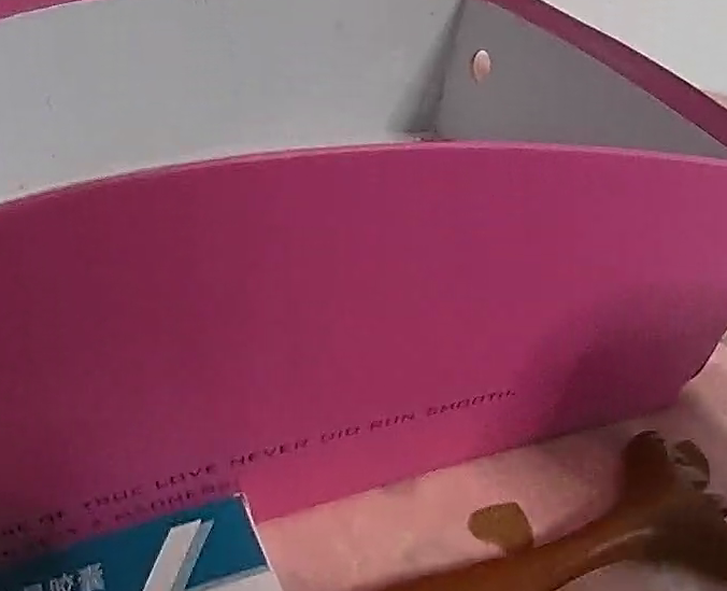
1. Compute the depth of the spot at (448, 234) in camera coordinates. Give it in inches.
5.4in.
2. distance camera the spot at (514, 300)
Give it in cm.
15.8cm.
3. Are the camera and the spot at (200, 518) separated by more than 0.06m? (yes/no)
Yes.
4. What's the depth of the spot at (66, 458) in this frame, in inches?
5.1in.
